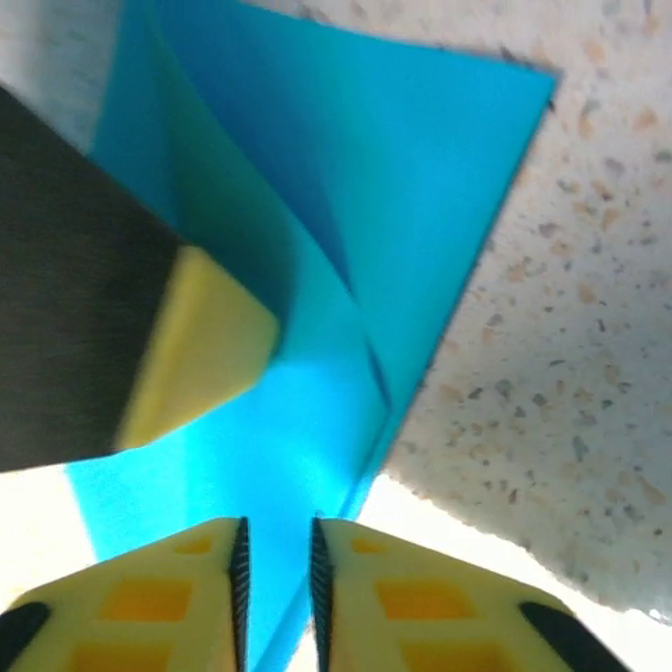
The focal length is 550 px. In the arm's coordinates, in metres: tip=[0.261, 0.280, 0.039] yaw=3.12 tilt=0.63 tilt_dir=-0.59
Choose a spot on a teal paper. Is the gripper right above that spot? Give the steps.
Teal paper: at (340, 164)
Spot straight below the gripper: (345, 491)
Gap right in the picture: about 0.000 m
Gap up in the picture: about 0.066 m
Picture right, in the arm's axes = (cos(yaw), sin(yaw)) = (cos(3.12), sin(3.12)) = (-1.000, 0.022)
Picture up, in the arm's axes = (-sin(yaw), cos(yaw)) = (-0.022, -1.000)
Move = gap right * picture right + gap up * picture up = 0.000 * (-1.000, 0.022) + 0.066 * (-0.022, -1.000) = (-0.001, -0.066) m
New position = tip + move = (0.261, 0.280) + (-0.001, -0.066) = (0.260, 0.214) m
Distance to move = sqrt((-0.001)^2 + (-0.066)^2) = 0.066 m
Lined up (within 0.02 m)? 0.066 >= 0.02, so no
